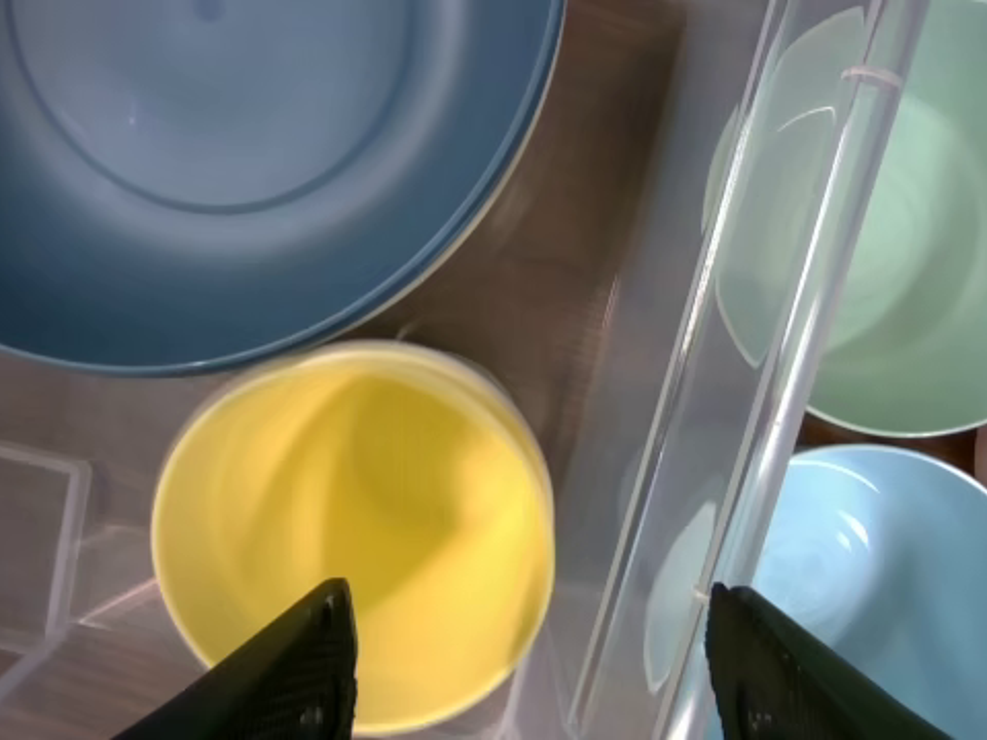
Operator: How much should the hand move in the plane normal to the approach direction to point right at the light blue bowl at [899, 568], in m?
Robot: 0.125 metres right, 0.093 metres down
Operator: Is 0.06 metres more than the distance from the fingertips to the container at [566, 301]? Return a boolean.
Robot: False
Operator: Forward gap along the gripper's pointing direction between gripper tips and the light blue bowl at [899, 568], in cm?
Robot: Roughly 11.6 centimetres
